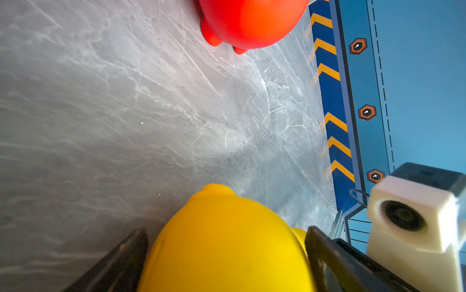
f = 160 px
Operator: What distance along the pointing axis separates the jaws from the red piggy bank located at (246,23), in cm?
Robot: About 10.4 centimeters.
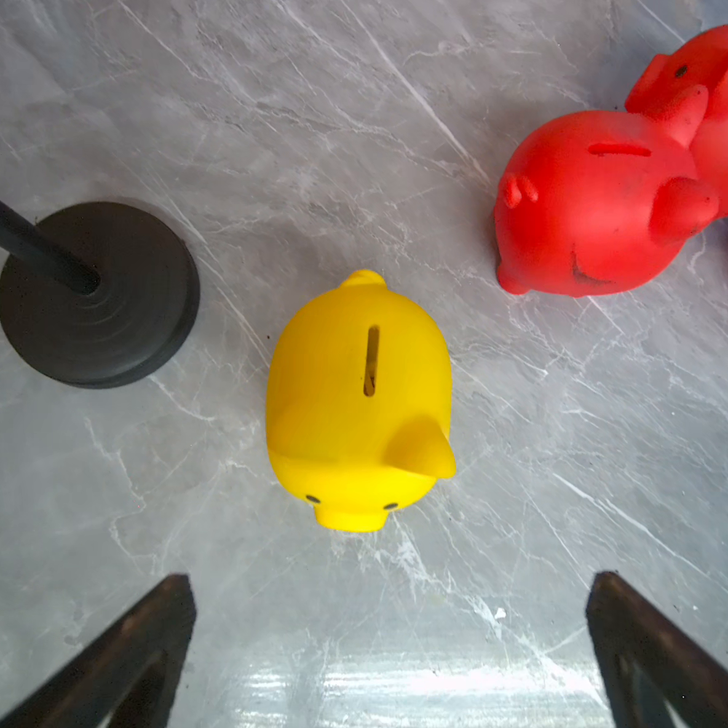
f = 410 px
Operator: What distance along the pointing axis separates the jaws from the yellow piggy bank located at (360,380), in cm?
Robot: About 9.5 centimeters.
